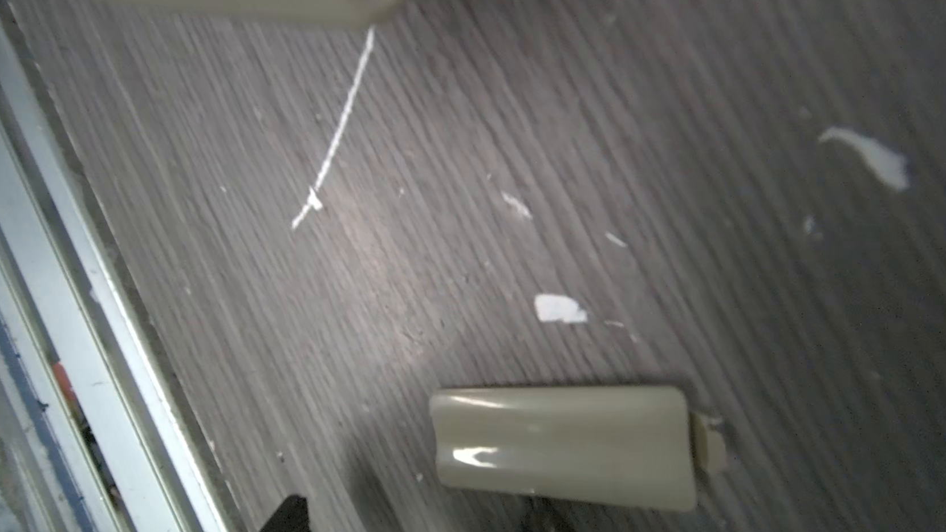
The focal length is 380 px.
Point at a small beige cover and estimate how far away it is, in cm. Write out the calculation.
Pixel: (596, 444)
Endpoints: (437, 448), (690, 448)
Size in pixels = 690 − 437 = 253 px
True size ≈ 5.5 cm
Distance = focal length × true size / size in pixels = 380 × 5.5 / 253 = 8.3 cm
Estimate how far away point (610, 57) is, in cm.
8.1
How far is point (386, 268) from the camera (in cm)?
10.1
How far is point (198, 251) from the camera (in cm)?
12.0
